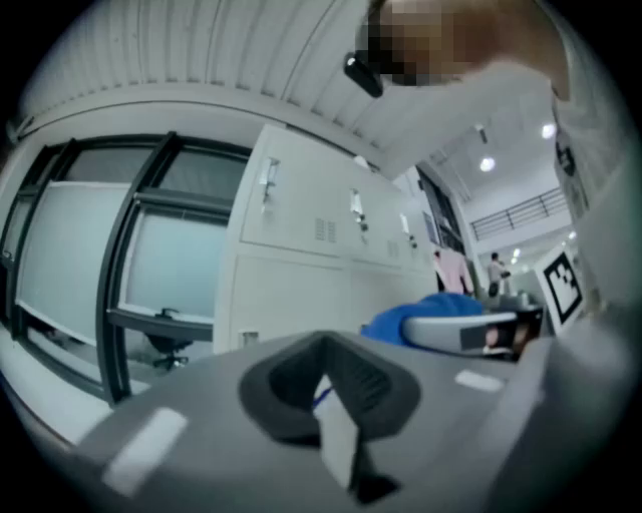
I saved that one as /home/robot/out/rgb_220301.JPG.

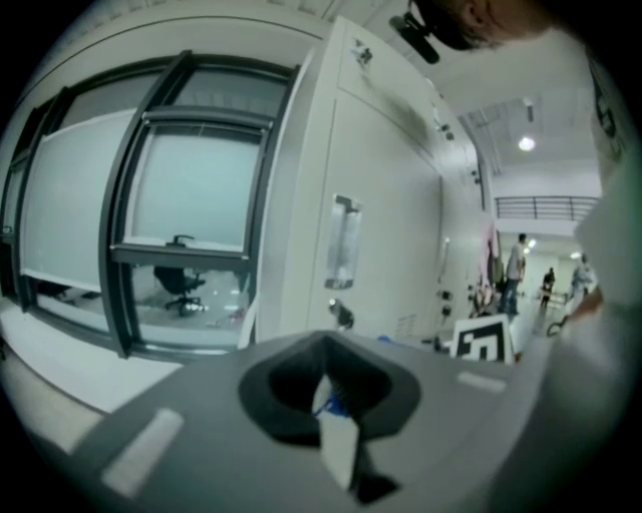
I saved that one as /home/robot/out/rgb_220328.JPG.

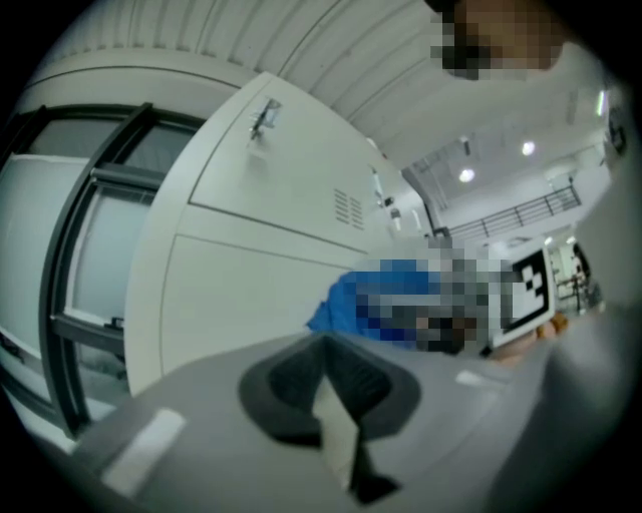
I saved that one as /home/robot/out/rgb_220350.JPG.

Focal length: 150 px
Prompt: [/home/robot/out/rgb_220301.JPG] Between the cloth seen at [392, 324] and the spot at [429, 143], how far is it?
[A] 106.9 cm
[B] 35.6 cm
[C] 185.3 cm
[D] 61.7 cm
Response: [C] 185.3 cm

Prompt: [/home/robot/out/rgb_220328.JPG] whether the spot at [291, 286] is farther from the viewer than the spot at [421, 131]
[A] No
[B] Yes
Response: [A] No

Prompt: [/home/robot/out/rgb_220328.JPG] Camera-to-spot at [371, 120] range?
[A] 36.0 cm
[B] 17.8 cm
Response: [B] 17.8 cm

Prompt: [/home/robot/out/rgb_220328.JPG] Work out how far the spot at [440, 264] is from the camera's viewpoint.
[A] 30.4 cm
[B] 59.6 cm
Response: [A] 30.4 cm

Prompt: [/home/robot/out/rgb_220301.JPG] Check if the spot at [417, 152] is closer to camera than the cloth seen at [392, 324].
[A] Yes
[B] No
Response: [B] No

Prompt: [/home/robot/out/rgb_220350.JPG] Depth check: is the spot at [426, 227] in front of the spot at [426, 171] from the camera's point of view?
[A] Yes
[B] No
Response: [A] Yes

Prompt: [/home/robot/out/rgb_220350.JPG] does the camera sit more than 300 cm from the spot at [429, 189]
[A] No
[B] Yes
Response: [B] Yes

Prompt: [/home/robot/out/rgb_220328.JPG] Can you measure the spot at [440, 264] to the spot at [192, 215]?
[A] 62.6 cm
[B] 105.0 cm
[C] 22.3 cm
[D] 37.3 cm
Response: [B] 105.0 cm

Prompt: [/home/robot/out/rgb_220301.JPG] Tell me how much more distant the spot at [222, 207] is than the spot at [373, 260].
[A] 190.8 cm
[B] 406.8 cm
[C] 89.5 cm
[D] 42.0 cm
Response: [D] 42.0 cm

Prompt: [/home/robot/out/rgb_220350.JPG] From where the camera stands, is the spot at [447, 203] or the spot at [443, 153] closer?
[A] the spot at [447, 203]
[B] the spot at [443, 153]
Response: [B] the spot at [443, 153]

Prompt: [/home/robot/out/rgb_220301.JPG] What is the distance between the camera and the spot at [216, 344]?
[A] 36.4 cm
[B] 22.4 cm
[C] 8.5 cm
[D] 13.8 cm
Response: [B] 22.4 cm

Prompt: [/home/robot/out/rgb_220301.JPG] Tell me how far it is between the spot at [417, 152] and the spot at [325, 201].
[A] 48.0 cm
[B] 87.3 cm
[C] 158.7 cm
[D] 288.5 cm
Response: [C] 158.7 cm

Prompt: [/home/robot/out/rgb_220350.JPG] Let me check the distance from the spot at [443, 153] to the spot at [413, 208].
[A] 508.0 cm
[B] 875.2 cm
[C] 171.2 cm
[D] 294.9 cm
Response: [A] 508.0 cm

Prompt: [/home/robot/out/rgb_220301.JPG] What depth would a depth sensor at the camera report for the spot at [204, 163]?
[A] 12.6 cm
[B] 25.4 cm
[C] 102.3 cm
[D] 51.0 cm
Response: [C] 102.3 cm

